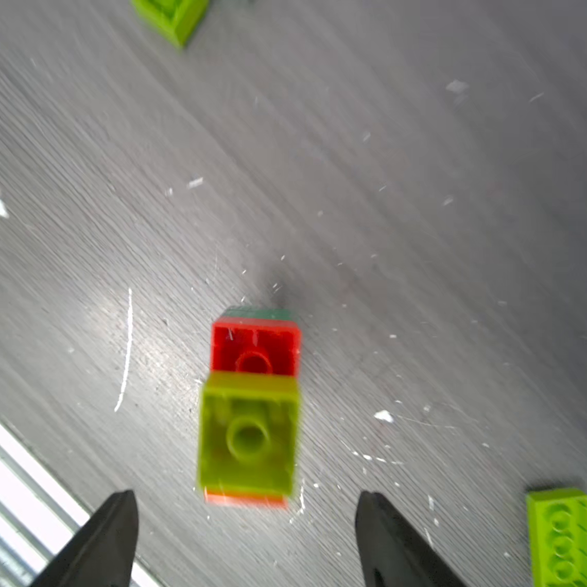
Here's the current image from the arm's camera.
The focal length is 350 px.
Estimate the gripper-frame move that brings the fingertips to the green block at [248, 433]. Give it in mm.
left by 3 millimeters / up by 4 millimeters / forward by 22 millimeters
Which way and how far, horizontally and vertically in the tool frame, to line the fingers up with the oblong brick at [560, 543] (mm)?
right by 193 millimeters / down by 133 millimeters
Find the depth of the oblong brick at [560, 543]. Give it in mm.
220 millimeters
